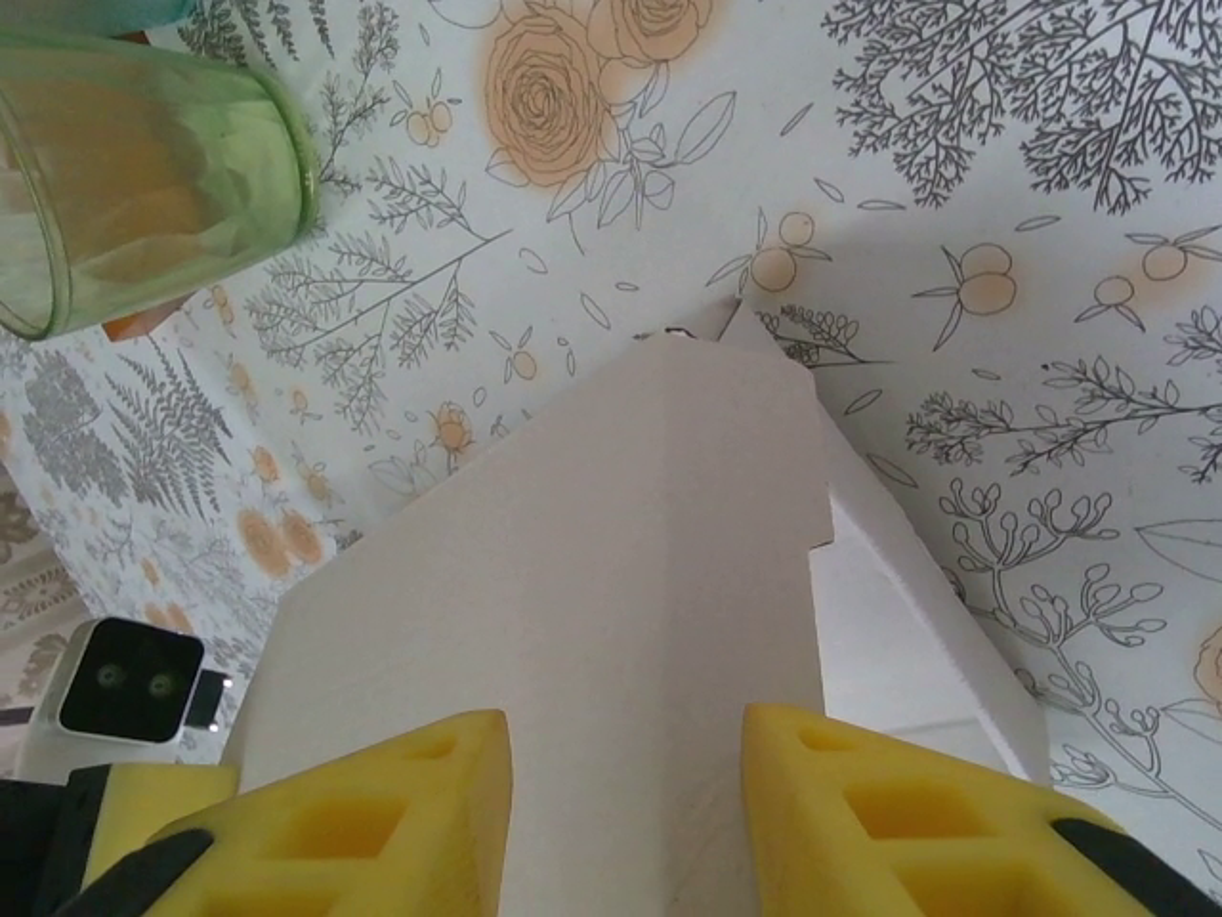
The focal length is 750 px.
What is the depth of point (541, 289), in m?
0.22
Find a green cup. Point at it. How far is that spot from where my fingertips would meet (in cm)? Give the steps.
Where the fingertips would meet: pixel (626, 742), depth ≈ 9.3 cm
Green cup: pixel (159, 170), depth ≈ 20.6 cm
Ahead = object depth − fingertip depth = 20.6 − 9.3 = 11.3 cm
Right of the fingertips ≈ -12.9 cm
Down from the fingertips ≈ -11.6 cm
Total distance = √(ahead² + right² + down²) = √(11.3² + (-12.9)² + (-11.6)²) = 20.7 cm
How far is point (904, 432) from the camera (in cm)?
17.8
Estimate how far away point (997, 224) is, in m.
0.15
